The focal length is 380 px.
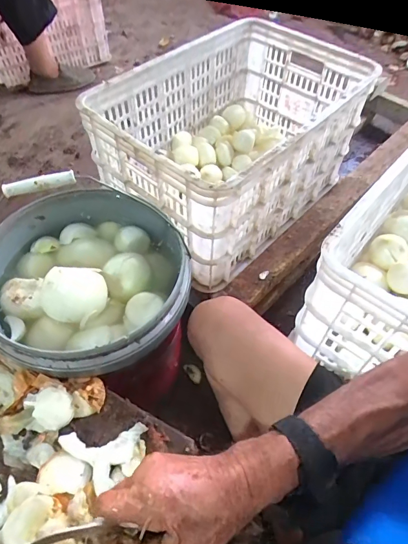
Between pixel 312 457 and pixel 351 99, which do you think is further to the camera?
pixel 351 99

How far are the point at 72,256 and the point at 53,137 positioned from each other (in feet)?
2.391

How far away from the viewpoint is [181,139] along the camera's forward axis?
2.841 ft

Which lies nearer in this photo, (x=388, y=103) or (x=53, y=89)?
(x=388, y=103)

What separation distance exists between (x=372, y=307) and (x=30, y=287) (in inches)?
19.33

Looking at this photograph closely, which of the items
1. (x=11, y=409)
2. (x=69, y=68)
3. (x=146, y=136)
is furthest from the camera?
(x=69, y=68)

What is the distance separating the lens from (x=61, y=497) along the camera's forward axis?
1.378 feet

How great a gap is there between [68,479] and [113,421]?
0.079 m

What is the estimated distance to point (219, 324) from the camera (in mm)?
520

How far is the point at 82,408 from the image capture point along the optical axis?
48.5 cm

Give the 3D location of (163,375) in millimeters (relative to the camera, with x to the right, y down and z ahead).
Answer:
(-79, 199, 733)

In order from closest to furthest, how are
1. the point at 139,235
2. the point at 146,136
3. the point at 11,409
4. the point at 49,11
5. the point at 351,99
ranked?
1. the point at 11,409
2. the point at 139,235
3. the point at 351,99
4. the point at 146,136
5. the point at 49,11

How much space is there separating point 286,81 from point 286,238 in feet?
1.180

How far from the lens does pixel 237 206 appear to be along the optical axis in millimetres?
620

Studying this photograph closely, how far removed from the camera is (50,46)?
1.274 m

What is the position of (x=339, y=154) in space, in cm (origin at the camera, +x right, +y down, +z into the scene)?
(31.2, -26.9, 87.7)

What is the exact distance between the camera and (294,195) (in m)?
0.797

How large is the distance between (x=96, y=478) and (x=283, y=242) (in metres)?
0.585

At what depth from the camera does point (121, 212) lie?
0.658 meters

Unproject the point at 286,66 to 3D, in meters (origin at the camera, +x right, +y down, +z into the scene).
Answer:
(0.182, -0.452, 0.839)

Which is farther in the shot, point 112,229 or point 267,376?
point 112,229

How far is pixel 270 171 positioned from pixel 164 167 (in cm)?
17.8

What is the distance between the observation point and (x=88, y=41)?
1.315 m
